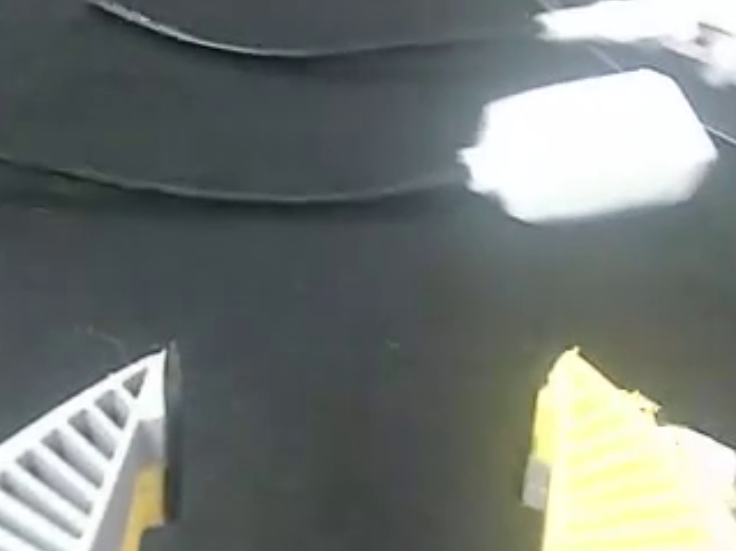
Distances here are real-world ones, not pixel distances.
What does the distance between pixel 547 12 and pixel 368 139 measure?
0.072 metres

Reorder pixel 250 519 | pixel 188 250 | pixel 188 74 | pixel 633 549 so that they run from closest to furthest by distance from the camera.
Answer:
pixel 633 549, pixel 250 519, pixel 188 250, pixel 188 74

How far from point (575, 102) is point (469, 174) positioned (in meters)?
0.031

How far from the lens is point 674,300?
25.7 centimetres

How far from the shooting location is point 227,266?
0.237 meters

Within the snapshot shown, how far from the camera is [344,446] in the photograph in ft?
0.727

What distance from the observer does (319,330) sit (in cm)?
23.3

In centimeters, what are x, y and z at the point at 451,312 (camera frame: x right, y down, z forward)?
(1.9, 0.8, 24.3)

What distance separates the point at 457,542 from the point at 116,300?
0.087 meters

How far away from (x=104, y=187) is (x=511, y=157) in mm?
99

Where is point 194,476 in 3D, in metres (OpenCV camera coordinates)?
(-0.035, 0.040, 0.212)

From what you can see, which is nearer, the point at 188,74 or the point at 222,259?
the point at 222,259

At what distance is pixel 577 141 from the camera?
0.258 metres

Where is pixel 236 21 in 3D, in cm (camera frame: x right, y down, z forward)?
(-3.5, -6.8, 27.4)

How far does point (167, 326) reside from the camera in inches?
8.92

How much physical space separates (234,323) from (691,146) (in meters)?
0.120

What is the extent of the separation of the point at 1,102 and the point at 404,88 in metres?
0.103

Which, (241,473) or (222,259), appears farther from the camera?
(222,259)

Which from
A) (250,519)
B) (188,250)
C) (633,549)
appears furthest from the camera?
(188,250)

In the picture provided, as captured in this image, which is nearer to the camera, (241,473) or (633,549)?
(633,549)

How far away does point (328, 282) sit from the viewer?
240mm

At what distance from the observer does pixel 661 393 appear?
24.3cm

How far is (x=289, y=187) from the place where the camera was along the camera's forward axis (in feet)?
0.824
